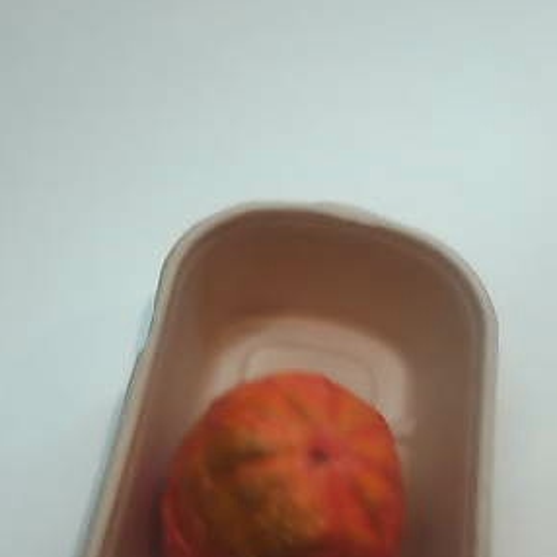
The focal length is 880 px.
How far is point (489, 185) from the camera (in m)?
0.383
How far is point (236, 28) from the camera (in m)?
0.395
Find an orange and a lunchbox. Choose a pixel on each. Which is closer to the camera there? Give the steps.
Orange: at (285, 491), depth ≈ 23.0 cm
Lunchbox: at (460, 339), depth ≈ 29.9 cm
Depths: 23.0 < 29.9
Closer to the camera: orange
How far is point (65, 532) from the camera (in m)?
0.284
